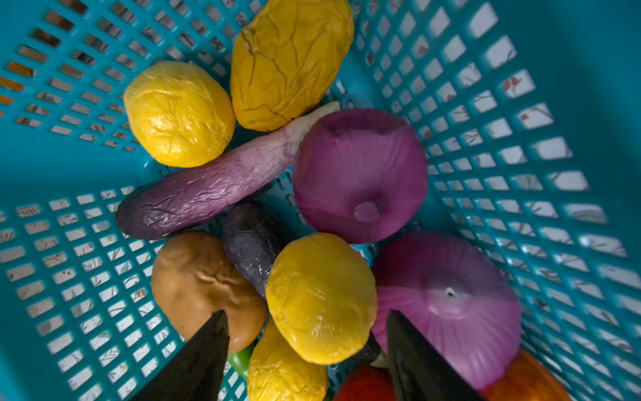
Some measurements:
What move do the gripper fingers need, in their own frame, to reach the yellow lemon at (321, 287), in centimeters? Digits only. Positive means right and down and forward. (0.7, -1.2, 0.7)
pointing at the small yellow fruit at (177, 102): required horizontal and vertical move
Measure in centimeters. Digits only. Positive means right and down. (-6.8, -7.5)
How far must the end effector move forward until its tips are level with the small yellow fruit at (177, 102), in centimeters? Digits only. 6.6
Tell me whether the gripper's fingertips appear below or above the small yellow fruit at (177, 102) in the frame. below
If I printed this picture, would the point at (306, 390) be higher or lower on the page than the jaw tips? lower
